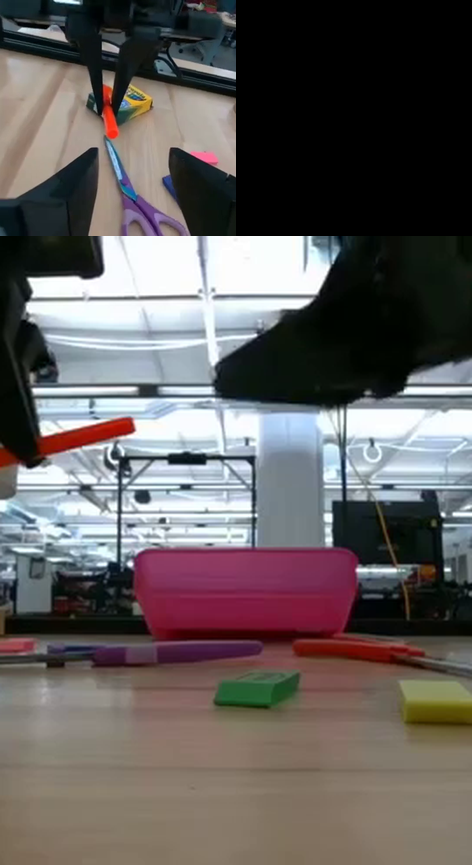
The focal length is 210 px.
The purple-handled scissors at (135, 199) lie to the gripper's right.
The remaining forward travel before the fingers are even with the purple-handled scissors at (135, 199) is 107 millimetres.
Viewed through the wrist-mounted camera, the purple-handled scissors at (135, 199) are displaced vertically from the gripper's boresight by 121 millimetres down.
